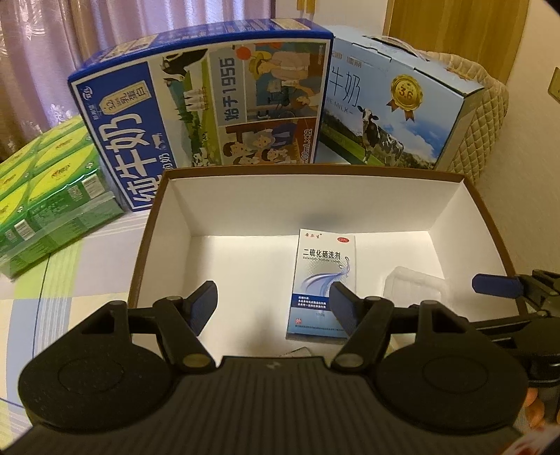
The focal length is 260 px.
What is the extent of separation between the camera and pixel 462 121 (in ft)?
0.81

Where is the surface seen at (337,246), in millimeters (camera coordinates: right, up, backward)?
(70, -26, -278)

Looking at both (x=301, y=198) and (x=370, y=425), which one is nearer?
(x=370, y=425)

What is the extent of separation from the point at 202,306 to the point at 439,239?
326 millimetres

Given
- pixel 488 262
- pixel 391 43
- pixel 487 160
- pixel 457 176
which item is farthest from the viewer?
pixel 487 160

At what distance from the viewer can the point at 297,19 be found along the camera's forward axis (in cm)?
25.0

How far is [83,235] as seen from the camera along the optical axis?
1.067ft

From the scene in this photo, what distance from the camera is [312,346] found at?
25.1 cm

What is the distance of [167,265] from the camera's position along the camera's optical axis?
9.41 inches

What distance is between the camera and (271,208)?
11.38 inches

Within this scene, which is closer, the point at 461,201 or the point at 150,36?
the point at 150,36

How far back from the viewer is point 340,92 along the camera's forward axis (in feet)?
1.16

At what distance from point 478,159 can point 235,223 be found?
2.289 feet

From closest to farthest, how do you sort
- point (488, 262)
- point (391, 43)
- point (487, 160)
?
point (488, 262) < point (391, 43) < point (487, 160)

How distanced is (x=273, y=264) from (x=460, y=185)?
252mm

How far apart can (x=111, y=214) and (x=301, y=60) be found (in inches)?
12.82

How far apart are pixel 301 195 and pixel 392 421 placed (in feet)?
0.80

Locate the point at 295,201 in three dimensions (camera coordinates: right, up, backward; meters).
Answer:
(0.023, 0.023, -0.280)

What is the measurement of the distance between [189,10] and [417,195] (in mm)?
1130

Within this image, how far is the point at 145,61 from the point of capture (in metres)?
0.19

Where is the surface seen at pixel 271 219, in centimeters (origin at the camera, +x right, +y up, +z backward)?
(-0.3, 0.3, -30.5)

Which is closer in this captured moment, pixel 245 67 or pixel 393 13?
pixel 245 67

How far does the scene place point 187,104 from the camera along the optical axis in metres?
0.24
